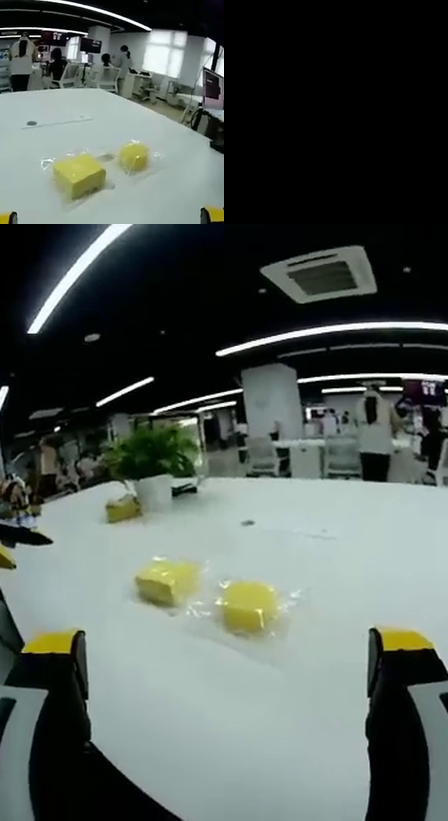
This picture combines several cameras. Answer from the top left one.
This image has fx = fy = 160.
The camera sees the surface at [50, 10] at a depth of 4.27 m.
Seen from the camera, the squarish block located at [79, 175] lies at a depth of 0.27 m.
The surface at [50, 10] and the squarish block located at [79, 175] sit about 5.70 m from each other.
The rounder block located at [134, 157] appears at a camera distance of 0.38 m.
Measured from the camera, the surface at [179, 135] is 0.65 m away.
Of the surface at [35, 148] and the surface at [82, 16], the one in front from the camera's view is the surface at [35, 148].
In camera coordinates, the surface at [132, 25] has a depth of 5.73 m.
